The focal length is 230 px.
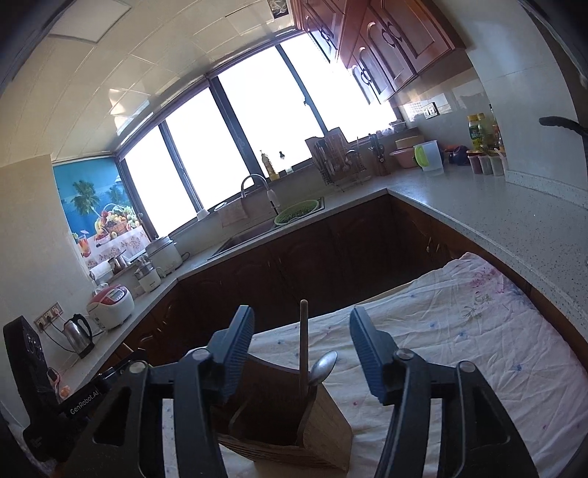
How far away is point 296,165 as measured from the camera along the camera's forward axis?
1.688m

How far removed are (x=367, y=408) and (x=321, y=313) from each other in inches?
45.68

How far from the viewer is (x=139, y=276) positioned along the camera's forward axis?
132.7 cm

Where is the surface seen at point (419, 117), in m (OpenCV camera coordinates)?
(0.867, -0.965, 1.244)

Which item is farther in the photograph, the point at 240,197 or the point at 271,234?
the point at 240,197

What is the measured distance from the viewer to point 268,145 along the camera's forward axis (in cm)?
170.4

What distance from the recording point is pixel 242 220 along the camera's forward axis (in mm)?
1754

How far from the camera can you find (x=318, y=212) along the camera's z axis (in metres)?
1.201

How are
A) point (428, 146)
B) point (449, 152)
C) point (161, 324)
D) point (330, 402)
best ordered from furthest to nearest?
point (161, 324), point (449, 152), point (428, 146), point (330, 402)

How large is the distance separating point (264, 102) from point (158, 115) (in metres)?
1.079

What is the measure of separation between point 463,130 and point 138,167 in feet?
9.090

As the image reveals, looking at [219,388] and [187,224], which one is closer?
[219,388]

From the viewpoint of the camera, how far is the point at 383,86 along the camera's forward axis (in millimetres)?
973

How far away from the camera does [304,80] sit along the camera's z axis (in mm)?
1475

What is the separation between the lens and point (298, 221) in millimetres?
1189

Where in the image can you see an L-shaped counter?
[496, 220]

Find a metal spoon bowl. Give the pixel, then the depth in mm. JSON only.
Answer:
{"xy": [323, 363], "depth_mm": 166}

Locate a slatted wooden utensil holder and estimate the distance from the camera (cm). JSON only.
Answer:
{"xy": [323, 423], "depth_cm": 15.7}

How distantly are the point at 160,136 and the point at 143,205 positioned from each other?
0.756 meters

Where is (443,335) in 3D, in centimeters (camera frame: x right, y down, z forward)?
(22.4, 12.8, 28.1)
